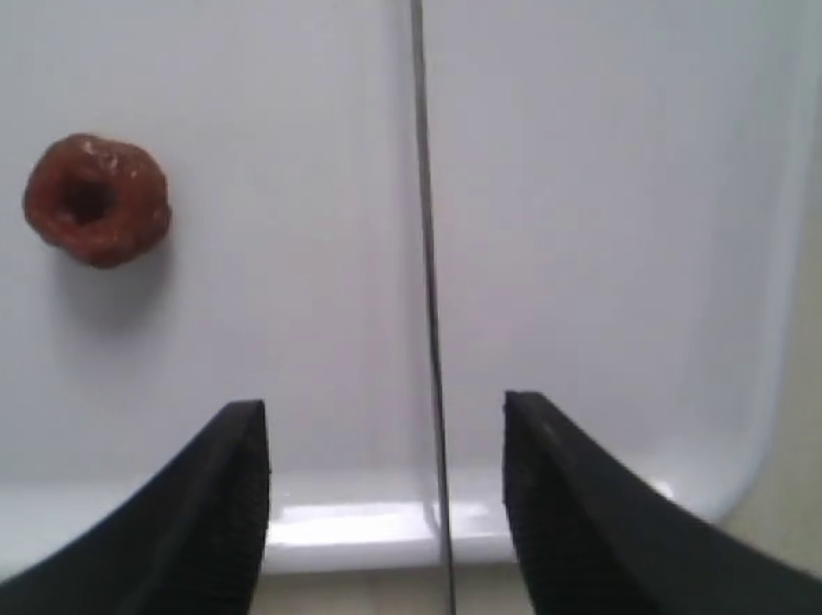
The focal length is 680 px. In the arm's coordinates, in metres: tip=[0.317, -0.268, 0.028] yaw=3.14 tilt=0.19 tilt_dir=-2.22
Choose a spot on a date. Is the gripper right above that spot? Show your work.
Date: at (96, 200)
Going straight down, the gripper lands at: (365, 375)
Gap right in the image ≈ -0.050 m
Gap up in the image ≈ 0.042 m
Image right, in the arm's axes = (cos(yaw), sin(yaw)) = (cos(3.14), sin(3.14)) = (-1.000, 0.002)
Image up, in the arm's axes = (-sin(yaw), cos(yaw)) = (-0.002, -1.000)
Move = gap right × image right + gap up × image up = -0.050 × (-1.000, 0.002) + 0.042 × (-0.002, -1.000) = (0.050, -0.042) m
Goal = tip + move = (0.317, -0.268) + (0.050, -0.042) = (0.367, -0.310) m
Length of the move = √(0.050² + (-0.042)²) = 0.065 m
Lined up (within 0.02 m)? 0.065 ≥ 0.02, so no
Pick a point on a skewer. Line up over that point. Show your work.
Skewer: at (429, 241)
Going straight down, the gripper lands at: (365, 375)
Gap right in the image ≈ 0.014 m
Gap up in the image ≈ 0.030 m
Image right, in the arm's axes = (cos(yaw), sin(yaw)) = (cos(3.14), sin(3.14)) = (-1.000, 0.002)
Image up, in the arm's axes = (-sin(yaw), cos(yaw)) = (-0.002, -1.000)
Move = gap right × image right + gap up × image up = 0.014 × (-1.000, 0.002) + 0.030 × (-0.002, -1.000) = (-0.014, -0.030) m
Goal = tip + move = (0.317, -0.268) + (-0.014, -0.030) = (0.303, -0.298) m
Length of the move = √((-0.014)² + (-0.030)²) = 0.033 m
Lined up before moving (within 0.02 m)? 0.033 ≥ 0.02, so no
